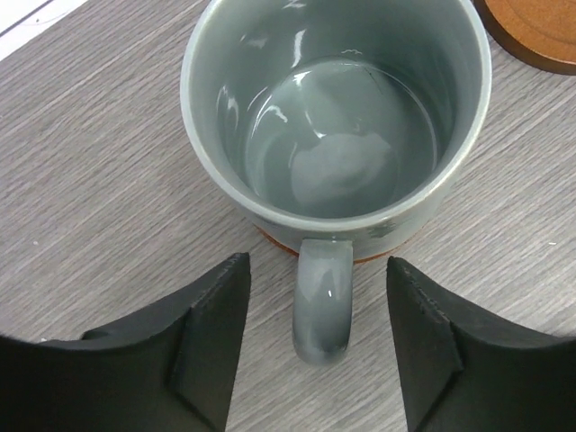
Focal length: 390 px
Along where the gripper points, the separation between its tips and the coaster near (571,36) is 11cm.
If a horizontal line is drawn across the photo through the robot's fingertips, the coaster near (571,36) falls above it.
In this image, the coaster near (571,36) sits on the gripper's right.
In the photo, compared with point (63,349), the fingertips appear higher.
